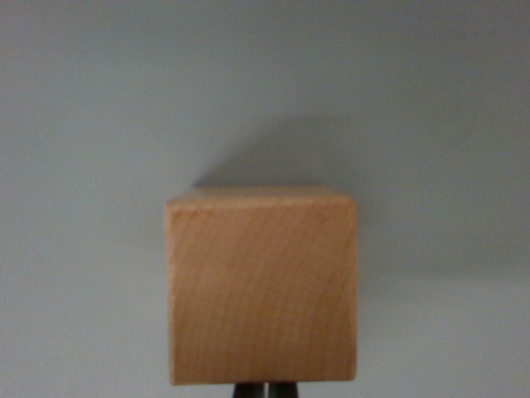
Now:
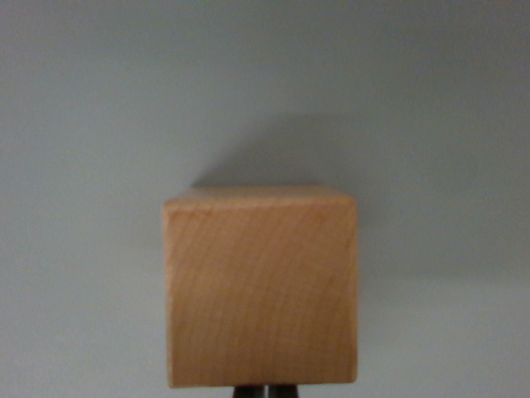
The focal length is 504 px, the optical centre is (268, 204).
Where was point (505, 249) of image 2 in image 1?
[504, 187]
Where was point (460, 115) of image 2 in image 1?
[459, 52]
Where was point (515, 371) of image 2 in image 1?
[514, 310]
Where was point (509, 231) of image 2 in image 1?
[508, 169]
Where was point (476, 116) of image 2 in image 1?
[476, 52]
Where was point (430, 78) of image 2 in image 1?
[430, 14]
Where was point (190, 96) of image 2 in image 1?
[192, 31]
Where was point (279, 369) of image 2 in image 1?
moved
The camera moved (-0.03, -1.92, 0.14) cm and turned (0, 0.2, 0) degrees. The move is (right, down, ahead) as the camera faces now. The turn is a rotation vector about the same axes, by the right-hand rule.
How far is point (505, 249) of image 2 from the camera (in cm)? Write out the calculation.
Match in image 1: (504, 187)
Lens distortion: small
Corrected for the turn = (504, 187) rotated by (0, -0.2, 0) degrees = (502, 187)
Shift in y = 187 - 249 = -62 px
Pixels from centre = 187 - 204 = -17 px
Depth = (focal length × move down - pixels from centre × move ahead) / shift = (504 × (-1.92) - (-17) × 0.14) / (-62) = (-967.68 - (-2.38)) / (-62) = -965.3 / (-62) = 15.6 cm
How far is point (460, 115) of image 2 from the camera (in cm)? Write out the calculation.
Match in image 1: (459, 52)
Lens distortion: small
Corrected for the turn = (459, 52) rotated by (0, -0.2, 0) degrees = (457, 52)
Shift in y = 52 - 115 = -63 px
Pixels from centre = 52 - 204 = -152 px
Depth = (focal length × move down - pixels from centre × move ahead) / shift = (504 × (-1.92) - (-152) × 0.14) / (-63) = (-967.68 - (-21.28)) / (-63) = -946.4 / (-63) = 15.0 cm
